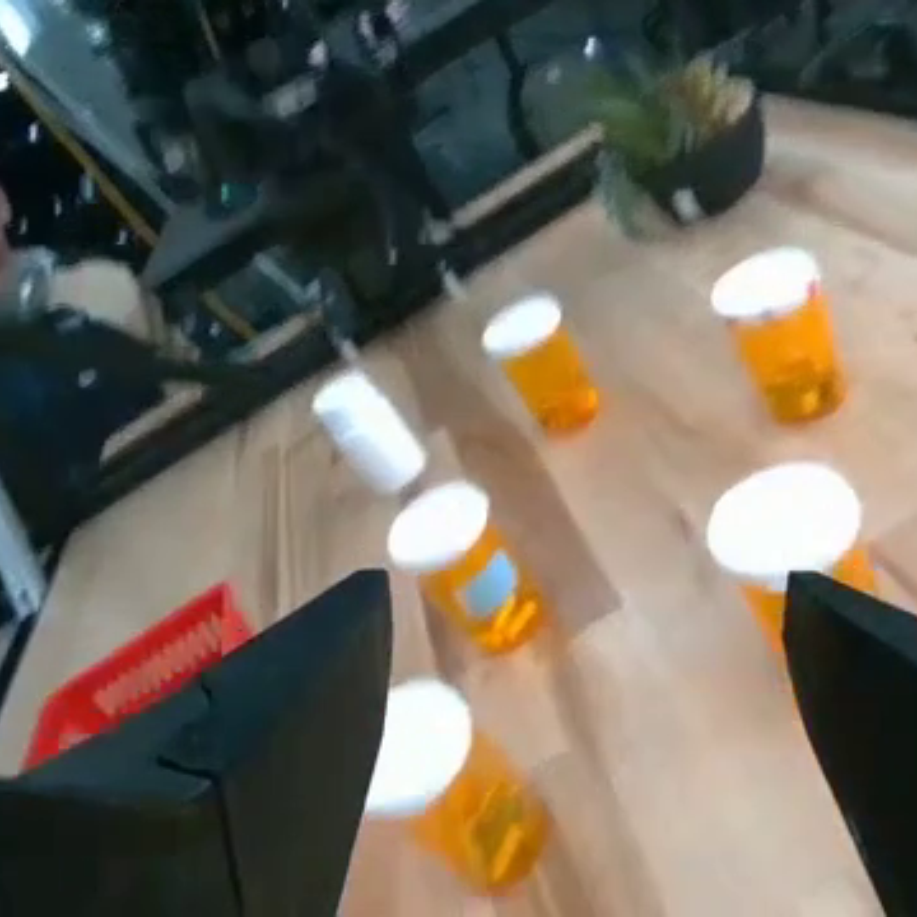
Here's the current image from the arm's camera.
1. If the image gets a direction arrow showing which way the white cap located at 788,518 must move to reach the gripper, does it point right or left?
Left
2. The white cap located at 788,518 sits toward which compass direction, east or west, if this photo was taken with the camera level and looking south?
West
